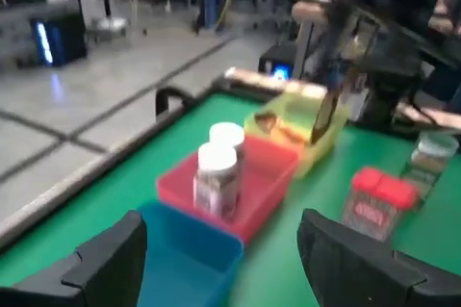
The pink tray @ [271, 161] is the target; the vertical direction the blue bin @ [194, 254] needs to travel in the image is up.
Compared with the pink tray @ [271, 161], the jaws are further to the left in the image.
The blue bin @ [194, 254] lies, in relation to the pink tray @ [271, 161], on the left side of it in the image.
